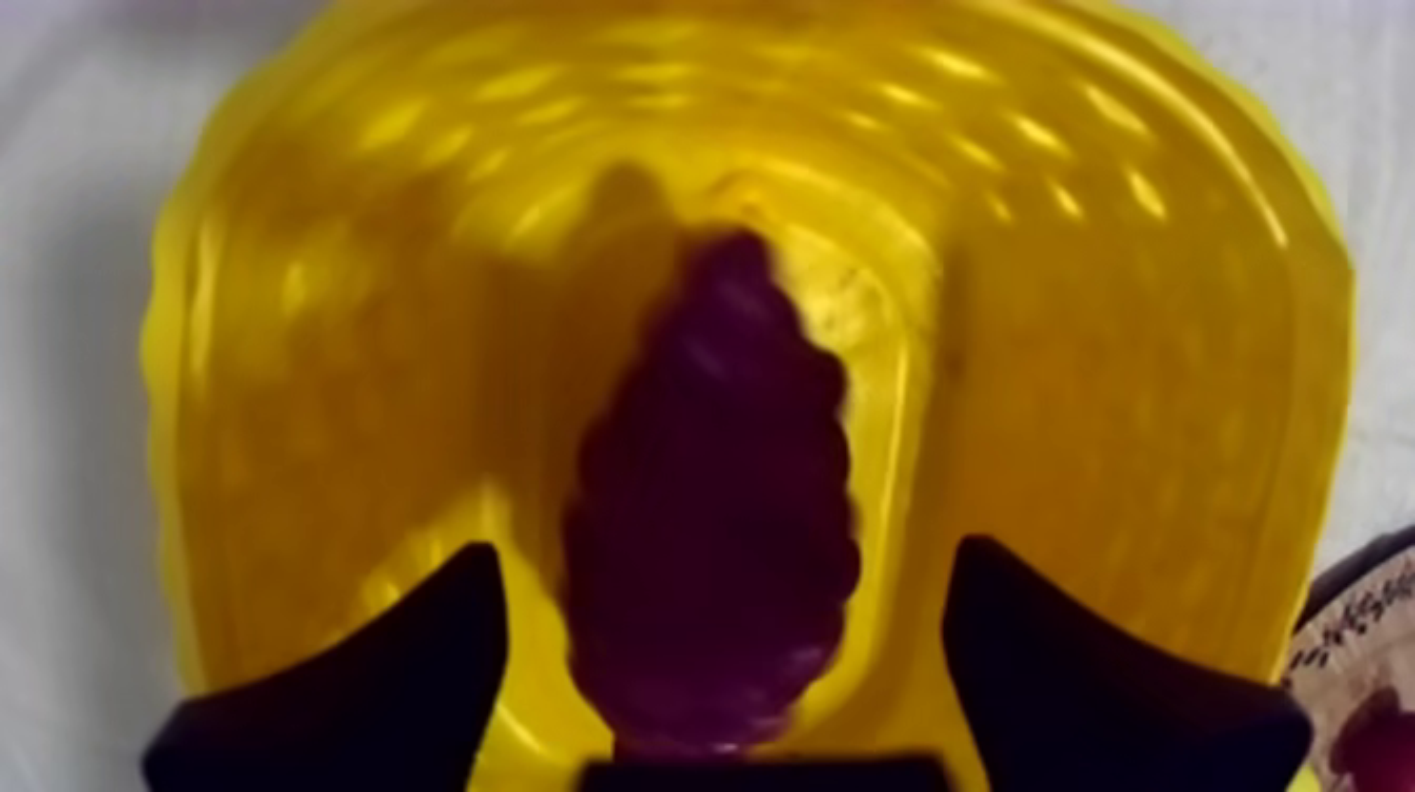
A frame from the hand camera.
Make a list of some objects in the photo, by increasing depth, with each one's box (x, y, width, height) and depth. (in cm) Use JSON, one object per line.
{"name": "yellow plastic basket", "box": [143, 0, 1209, 790], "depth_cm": 17.3}
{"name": "brown patterned plate", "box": [1284, 527, 131, 265], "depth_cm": 25.1}

